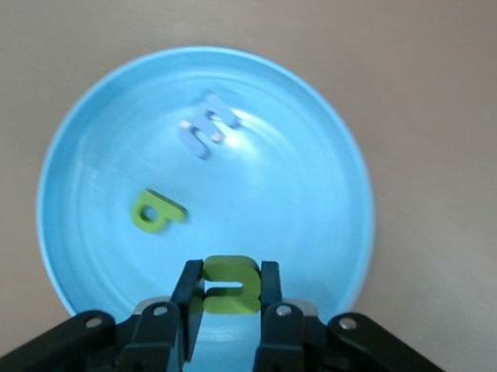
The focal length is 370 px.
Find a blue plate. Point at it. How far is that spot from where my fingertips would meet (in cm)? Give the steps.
Where the fingertips would meet: pixel (231, 297), depth ≈ 16.4 cm
Blue plate: pixel (277, 191), depth ≈ 23.3 cm
Forward = object depth − fingertip depth = 23.3 − 16.4 = 6.9 cm
Right of the fingertips ≈ 2.5 cm
Down from the fingertips ≈ -4.1 cm
Total distance = √(forward² + right² + down²) = √(6.9² + 2.5² + (-4.1)²) = 8.4 cm
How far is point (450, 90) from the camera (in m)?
0.230
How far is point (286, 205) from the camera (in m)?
0.233
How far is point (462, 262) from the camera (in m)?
0.232
